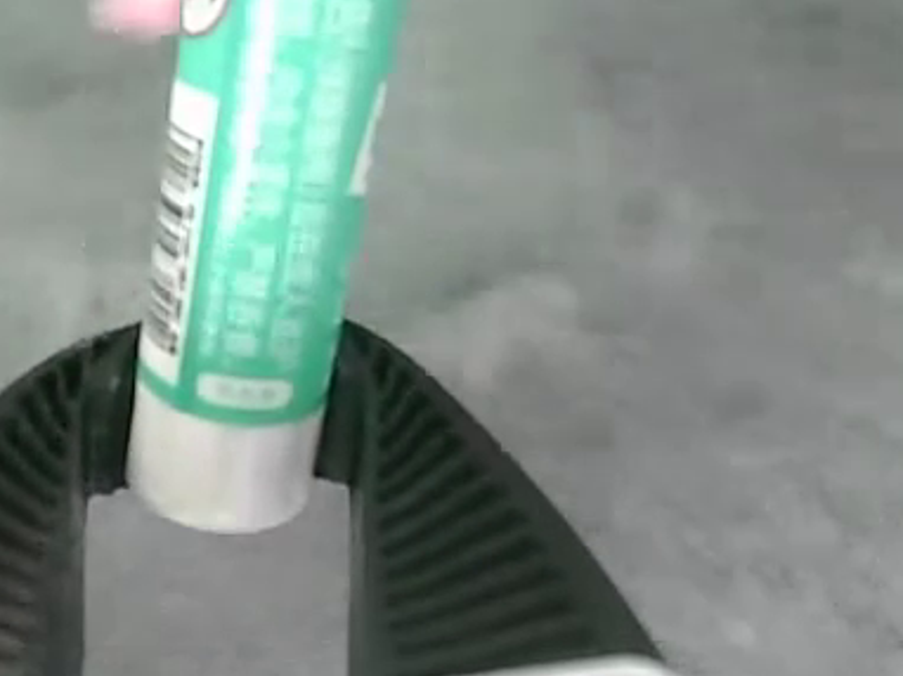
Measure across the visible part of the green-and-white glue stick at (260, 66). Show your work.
Actual size ≈ 1.9 cm
Edges: (179, 53), (385, 87)
Apparent size = √((385 - 179)² + (87 - 53)²) = 209 px
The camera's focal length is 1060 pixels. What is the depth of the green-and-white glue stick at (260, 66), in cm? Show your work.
Depth = focal length × actual size / apparent size = 1060 × 1.9 / 209 = 9.6 cm
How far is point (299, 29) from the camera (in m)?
0.093
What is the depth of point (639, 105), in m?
0.255
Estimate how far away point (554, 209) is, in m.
0.260
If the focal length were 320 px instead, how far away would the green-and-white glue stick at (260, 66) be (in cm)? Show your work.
Depth = focal length × actual size / apparent size = 320 × 1.9 / 209 = 2.9 cm
